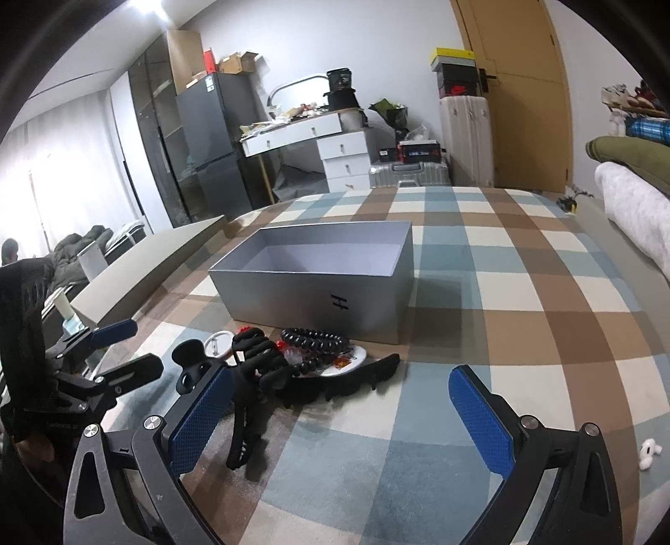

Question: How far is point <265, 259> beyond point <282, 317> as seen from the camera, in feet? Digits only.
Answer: 0.3

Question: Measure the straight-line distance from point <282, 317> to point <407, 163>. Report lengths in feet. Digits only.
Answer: 4.6

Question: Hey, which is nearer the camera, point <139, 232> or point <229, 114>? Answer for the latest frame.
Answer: point <139, 232>

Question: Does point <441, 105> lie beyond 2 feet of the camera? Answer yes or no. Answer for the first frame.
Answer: yes

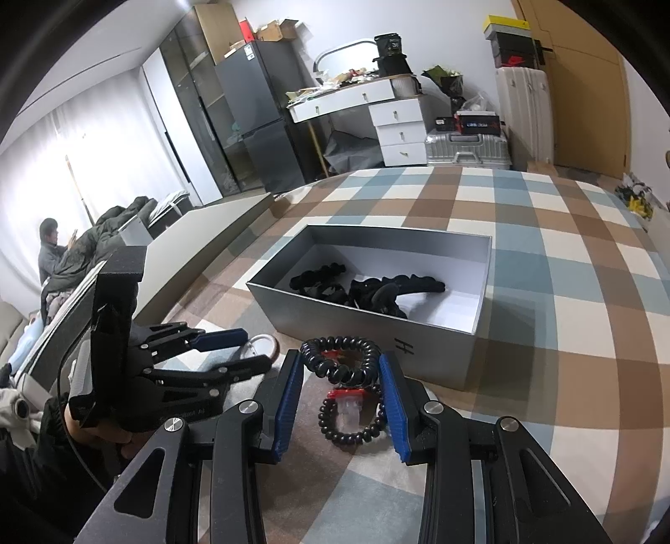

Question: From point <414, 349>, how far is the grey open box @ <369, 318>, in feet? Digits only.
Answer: 0.1

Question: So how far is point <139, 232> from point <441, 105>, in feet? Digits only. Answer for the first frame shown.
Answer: 7.4

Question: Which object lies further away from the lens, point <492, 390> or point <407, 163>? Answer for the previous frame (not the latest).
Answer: point <407, 163>

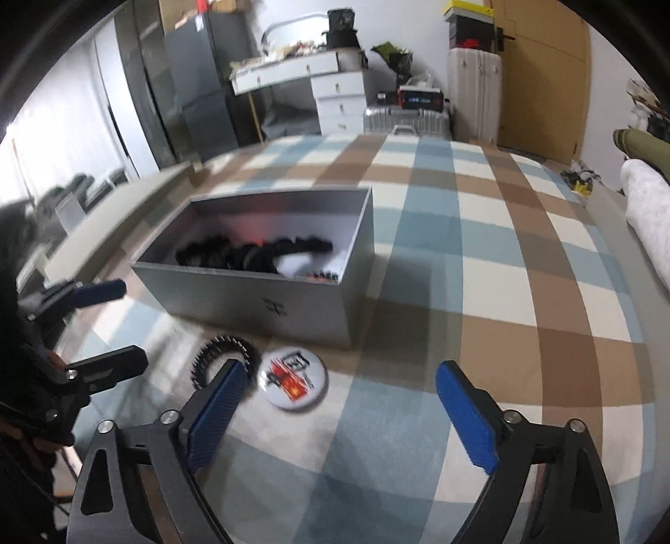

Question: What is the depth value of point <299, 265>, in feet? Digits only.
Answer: 0.7

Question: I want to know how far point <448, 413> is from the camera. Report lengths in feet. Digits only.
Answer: 0.3

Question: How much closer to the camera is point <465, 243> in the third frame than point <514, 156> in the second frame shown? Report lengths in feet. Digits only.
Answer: 2.9

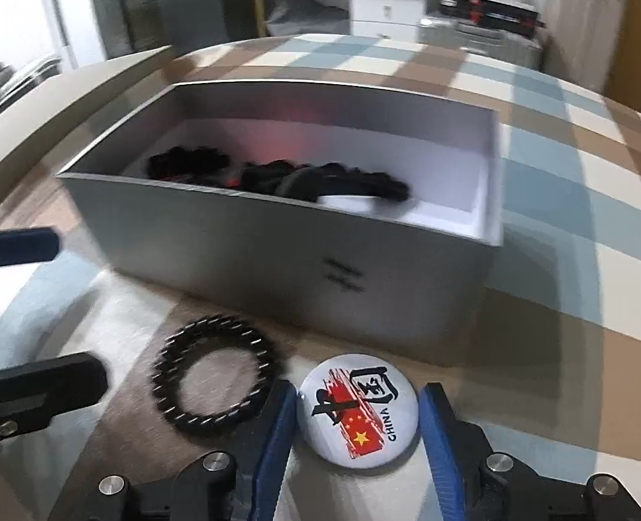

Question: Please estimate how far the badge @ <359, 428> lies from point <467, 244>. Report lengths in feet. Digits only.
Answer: 0.2

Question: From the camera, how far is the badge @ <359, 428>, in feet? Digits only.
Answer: 0.4

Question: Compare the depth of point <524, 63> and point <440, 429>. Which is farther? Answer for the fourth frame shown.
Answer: point <524, 63>

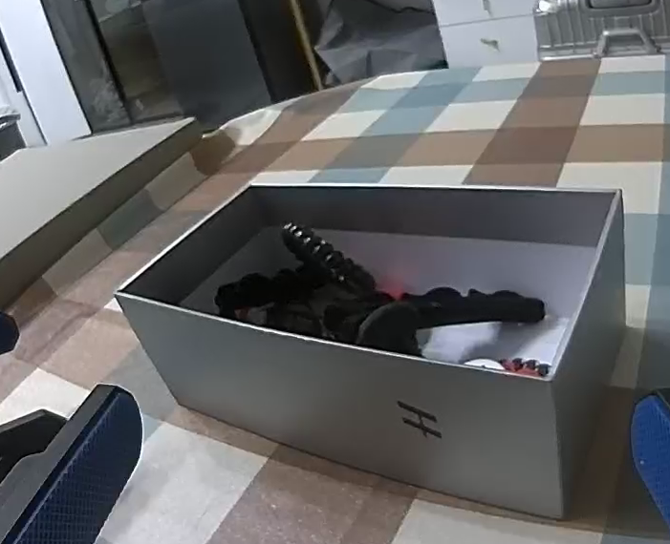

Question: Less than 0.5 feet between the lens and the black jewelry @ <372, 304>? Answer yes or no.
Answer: no

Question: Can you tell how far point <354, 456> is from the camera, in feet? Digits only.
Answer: 0.7

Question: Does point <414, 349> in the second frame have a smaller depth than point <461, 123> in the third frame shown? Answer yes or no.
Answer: yes

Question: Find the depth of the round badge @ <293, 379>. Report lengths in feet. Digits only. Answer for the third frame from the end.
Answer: 0.5

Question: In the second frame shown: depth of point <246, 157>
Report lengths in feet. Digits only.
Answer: 7.1

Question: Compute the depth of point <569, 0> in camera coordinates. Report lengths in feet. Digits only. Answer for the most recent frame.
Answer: 4.1

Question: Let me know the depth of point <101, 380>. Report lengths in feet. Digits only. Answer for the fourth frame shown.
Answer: 0.3

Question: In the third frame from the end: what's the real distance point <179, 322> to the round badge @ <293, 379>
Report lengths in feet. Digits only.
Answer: 0.4

